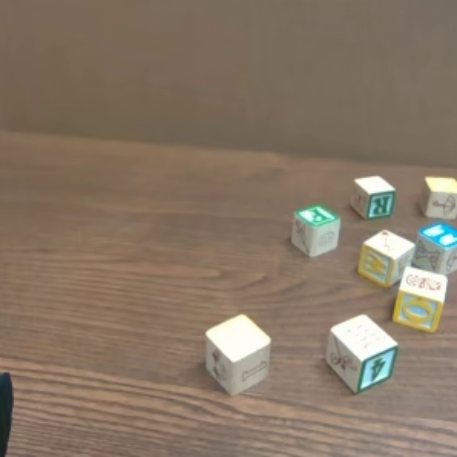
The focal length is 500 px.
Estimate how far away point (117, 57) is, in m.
0.623
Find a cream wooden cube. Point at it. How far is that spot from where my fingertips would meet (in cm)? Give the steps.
Where the fingertips would meet: at (231, 389), depth ≈ 9.5 cm
Cream wooden cube: at (240, 344), depth ≈ 29.5 cm
Ahead = object depth − fingertip depth = 29.5 − 9.5 = 20.0 cm
Right of the fingertips ≈ 0.3 cm
Down from the fingertips ≈ 4.4 cm
Distance = √(ahead² + right² + down²) = √(20.0² + 0.3² + 4.4²) = 20.5 cm
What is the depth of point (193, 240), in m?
0.447
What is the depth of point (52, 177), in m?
0.556
